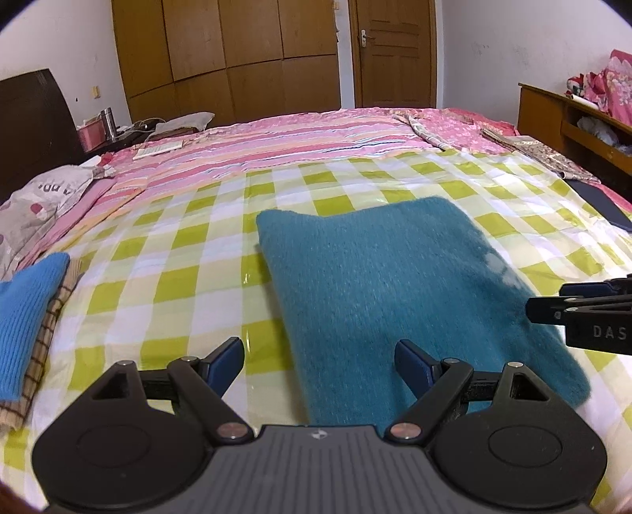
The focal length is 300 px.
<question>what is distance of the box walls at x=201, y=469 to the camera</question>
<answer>The camera can't see the box walls from here.</answer>
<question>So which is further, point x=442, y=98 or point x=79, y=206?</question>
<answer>point x=442, y=98</answer>
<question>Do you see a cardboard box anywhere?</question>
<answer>no</answer>
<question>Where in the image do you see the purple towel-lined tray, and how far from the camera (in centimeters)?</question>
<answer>I'd need a view that shows the purple towel-lined tray, and this one doesn't.</answer>
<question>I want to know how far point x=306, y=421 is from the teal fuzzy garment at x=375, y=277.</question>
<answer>roughly 12.0 cm</answer>
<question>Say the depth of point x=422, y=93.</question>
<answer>roughly 253.3 cm</answer>
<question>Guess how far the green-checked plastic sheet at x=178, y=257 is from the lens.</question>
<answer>roughly 37.4 cm</answer>
